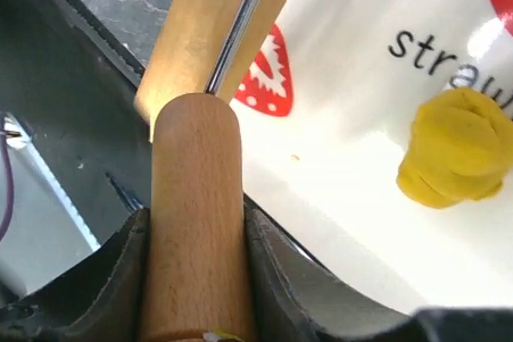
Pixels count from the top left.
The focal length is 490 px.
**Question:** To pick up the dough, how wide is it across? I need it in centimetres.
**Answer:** 3.7 cm.

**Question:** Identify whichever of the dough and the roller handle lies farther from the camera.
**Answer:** The dough.

